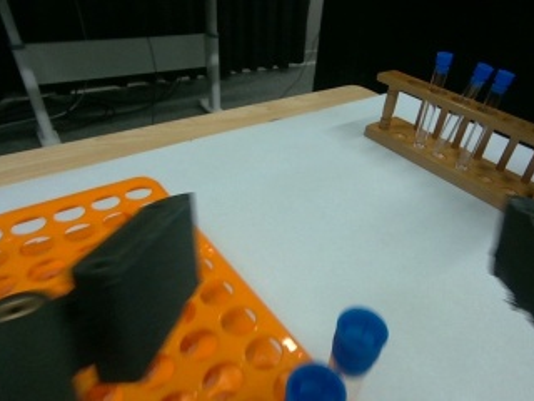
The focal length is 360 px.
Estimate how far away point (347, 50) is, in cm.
141.8
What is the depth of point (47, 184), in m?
0.331
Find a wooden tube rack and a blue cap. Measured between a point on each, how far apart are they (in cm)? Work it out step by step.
Wooden tube rack: pixel (493, 182), depth ~ 40.5 cm
Blue cap: pixel (362, 329), depth ~ 11.3 cm
Difference in the image plane ~ 19.6 cm
Depth difference = 40.5 - 11.3 = 29.2 cm
Distance = sqrt(difference in the image plane**2 + depth difference**2) = sqrt(19.6**2 + 29.2**2) = 35.2 cm
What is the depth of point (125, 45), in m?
1.517
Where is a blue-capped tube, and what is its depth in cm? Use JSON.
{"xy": [443, 59], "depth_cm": 39.1}
